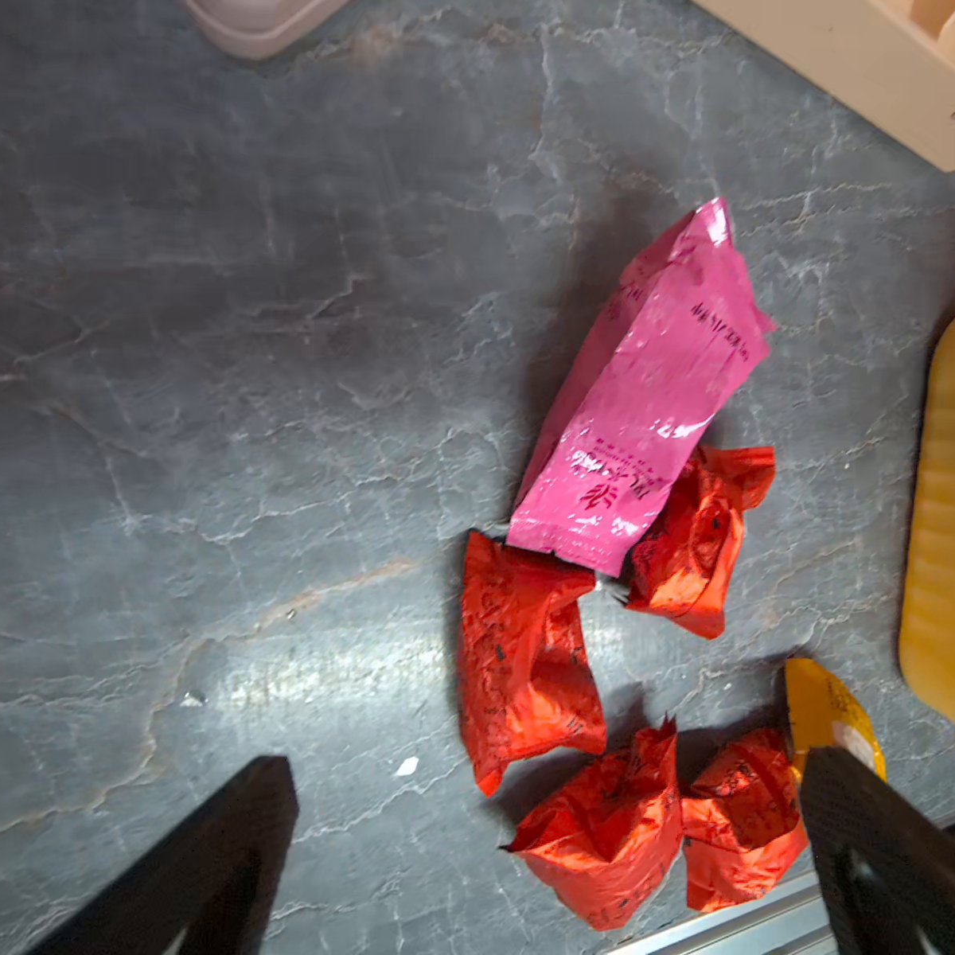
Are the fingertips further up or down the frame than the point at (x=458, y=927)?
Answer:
up
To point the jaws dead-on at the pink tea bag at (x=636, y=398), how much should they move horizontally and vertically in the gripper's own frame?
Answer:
30 millimeters to the right; 27 millimeters up
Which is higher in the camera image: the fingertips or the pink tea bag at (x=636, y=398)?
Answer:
the pink tea bag at (x=636, y=398)
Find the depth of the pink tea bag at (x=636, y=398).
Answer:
~183 millimeters
